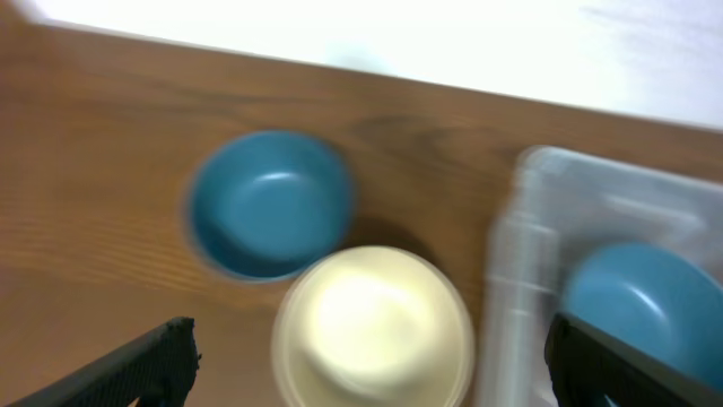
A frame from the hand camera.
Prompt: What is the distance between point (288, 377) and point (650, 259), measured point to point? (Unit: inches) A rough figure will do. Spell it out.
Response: Fourteen inches.

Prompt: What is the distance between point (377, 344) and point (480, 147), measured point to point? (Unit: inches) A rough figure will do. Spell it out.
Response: Eleven inches.

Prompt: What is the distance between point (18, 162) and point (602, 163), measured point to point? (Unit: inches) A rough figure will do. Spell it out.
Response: Twenty-six inches.

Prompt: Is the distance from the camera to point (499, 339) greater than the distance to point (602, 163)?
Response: Yes.

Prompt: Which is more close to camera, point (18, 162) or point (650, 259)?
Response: Point (650, 259).

